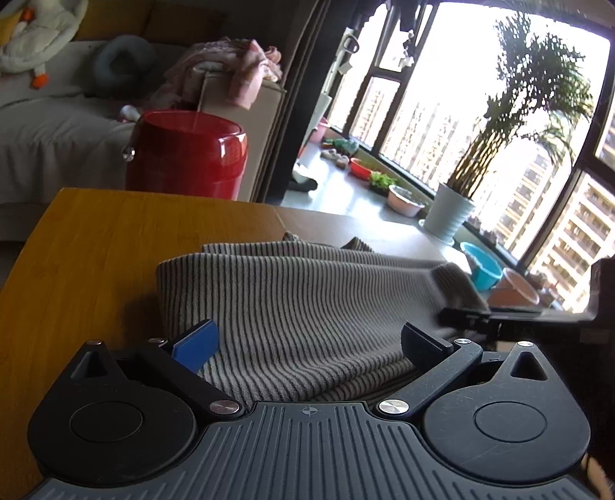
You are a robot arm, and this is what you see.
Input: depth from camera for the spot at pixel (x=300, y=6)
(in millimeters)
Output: 758 millimeters
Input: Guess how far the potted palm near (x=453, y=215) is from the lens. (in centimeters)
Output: 176.6 centimeters
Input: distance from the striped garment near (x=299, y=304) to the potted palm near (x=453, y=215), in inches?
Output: 74.5 inches
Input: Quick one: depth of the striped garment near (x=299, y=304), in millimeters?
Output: 181 millimeters
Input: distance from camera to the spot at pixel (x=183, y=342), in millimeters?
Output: 103 millimeters
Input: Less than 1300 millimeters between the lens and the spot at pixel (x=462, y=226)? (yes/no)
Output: no
